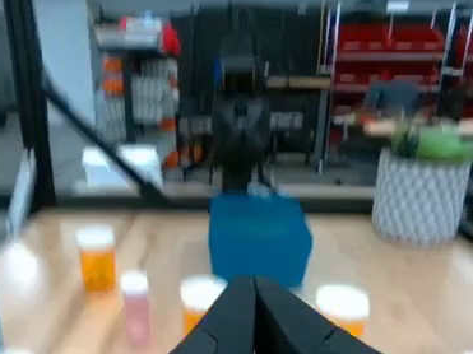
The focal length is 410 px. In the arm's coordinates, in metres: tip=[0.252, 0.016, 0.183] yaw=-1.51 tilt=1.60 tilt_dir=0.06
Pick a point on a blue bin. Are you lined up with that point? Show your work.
Blue bin: pixel (256, 247)
Spot straight below the gripper: below the picture
Gap right in the picture: about 0.040 m
Gap up in the picture: about 0.341 m
Picture right, in the arm's axes = (cos(yaw), sin(yaw)) = (cos(-1.51), sin(-1.51)) = (0.061, -0.998)
Picture up, in the arm's axes = (-sin(yaw), cos(yaw)) = (0.998, 0.061)
Move = gap right * picture right + gap up * picture up = 0.040 * (0.061, -0.998) + 0.341 * (0.998, 0.061) = (0.343, -0.019) m
Target = tip + move = (0.252, 0.016) + (0.343, -0.019) = (0.595, -0.003) m
Distance to move = sqrt(0.343^2 + (-0.019)^2) = 0.344 m
Lined up (within 0.02 m)? 0.344 >= 0.02, so no
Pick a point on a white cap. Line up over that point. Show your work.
White cap: pixel (342, 301)
Spot straight below the gripper: below the picture
Gap right in the picture: about 0.099 m
Gap up in the picture: about 0.212 m
Picture right, in the arm's axes = (cos(yaw), sin(yaw)) = (cos(-1.51), sin(-1.51)) = (0.061, -0.998)
Picture up, in the arm's axes = (-sin(yaw), cos(yaw)) = (0.998, 0.061)
Move = gap right * picture right + gap up * picture up = 0.099 * (0.061, -0.998) + 0.212 * (0.998, 0.061) = (0.218, -0.086) m
Target = tip + move = (0.252, 0.016) + (0.218, -0.086) = (0.470, -0.070) m
Distance to move = sqrt(0.218^2 + (-0.086)^2) = 0.234 m
Lined up before the move (within 0.02 m)? 0.234 >= 0.02, so no
